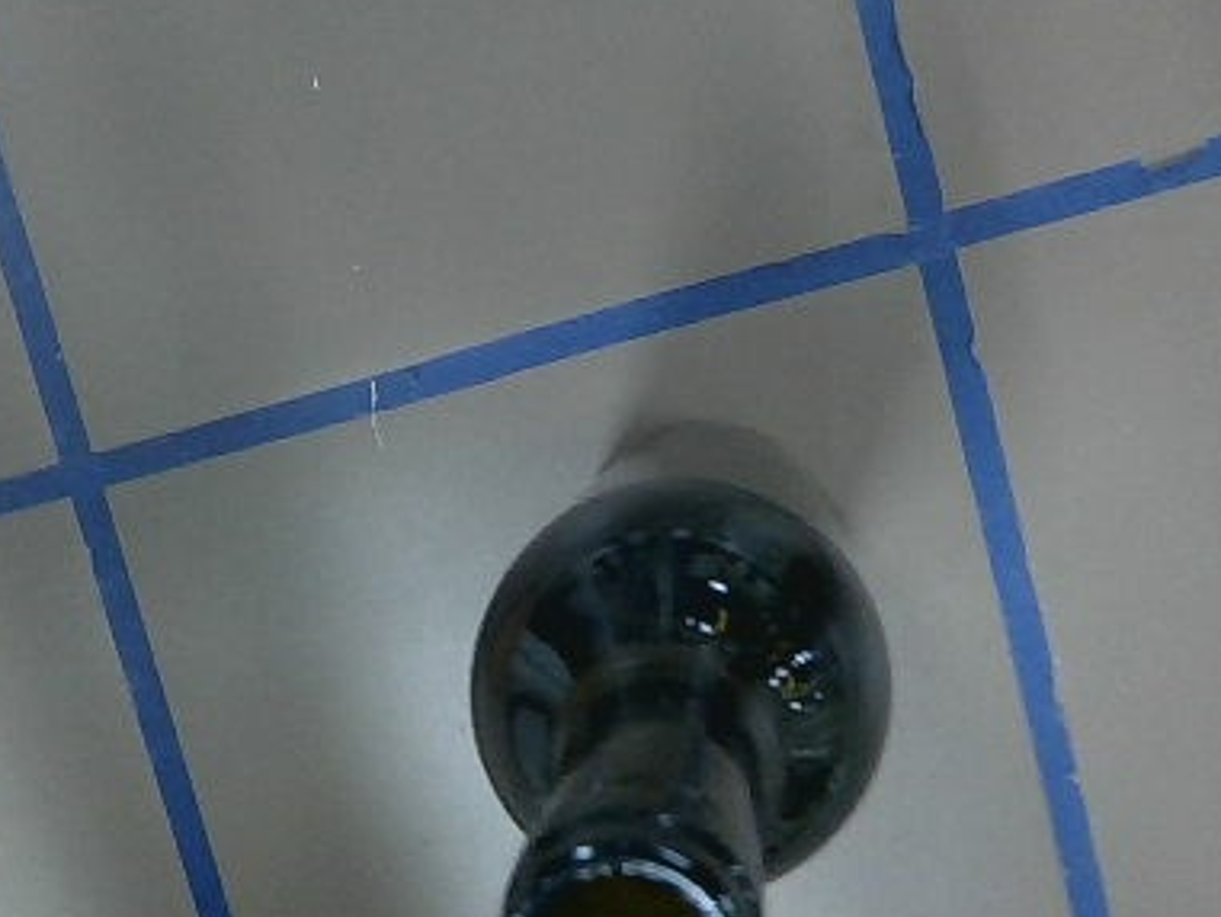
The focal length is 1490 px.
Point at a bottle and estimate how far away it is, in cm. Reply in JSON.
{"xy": [629, 758], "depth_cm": 21.0}
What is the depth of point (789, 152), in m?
0.387
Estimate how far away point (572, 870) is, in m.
0.185
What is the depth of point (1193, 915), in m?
0.401
